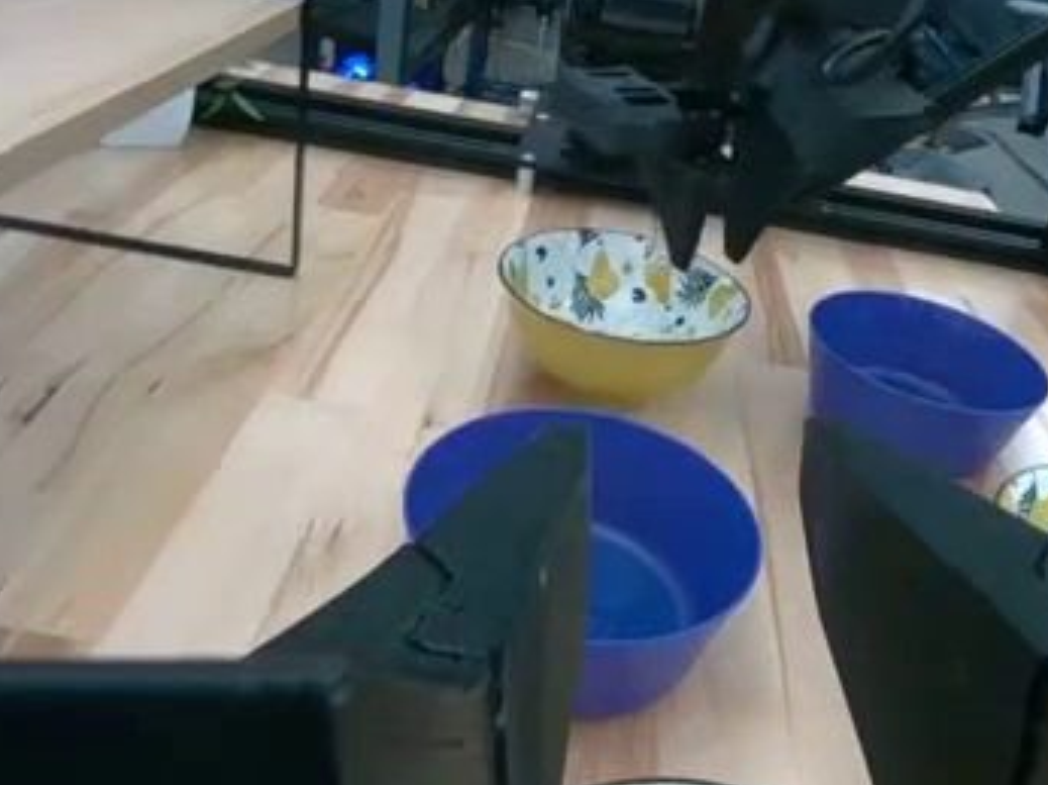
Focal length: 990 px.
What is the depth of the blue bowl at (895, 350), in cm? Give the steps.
Actual size ≈ 12.1 cm
Opposite edges: (813, 333), (1025, 423)
Apparent size = sqrt((1025 - 813)^2 + (423 - 333)^2) = 230 px
Depth = focal length * actual size / apparent size = 990 * 12.1 / 230 = 52.1 cm
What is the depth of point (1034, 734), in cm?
6.1
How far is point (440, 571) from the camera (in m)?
0.070
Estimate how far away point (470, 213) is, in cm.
68.2
